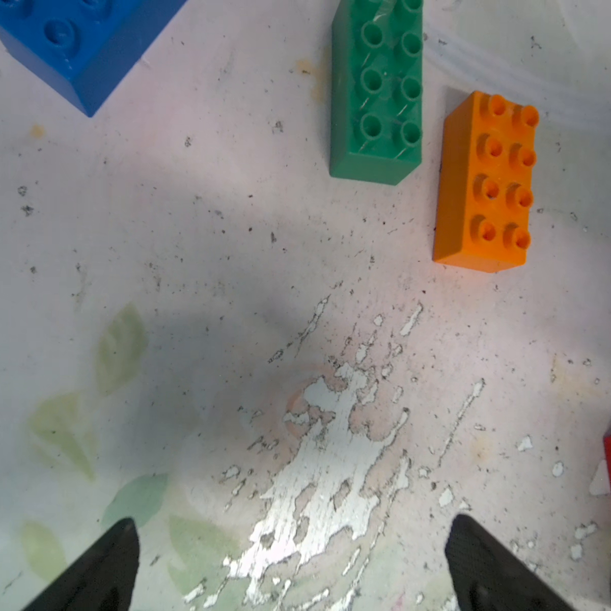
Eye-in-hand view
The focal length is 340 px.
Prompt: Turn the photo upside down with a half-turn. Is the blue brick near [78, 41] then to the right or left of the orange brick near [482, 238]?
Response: right

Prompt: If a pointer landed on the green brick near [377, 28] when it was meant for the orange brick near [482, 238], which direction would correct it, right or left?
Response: right

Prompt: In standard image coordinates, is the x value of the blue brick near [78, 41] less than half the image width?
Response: yes

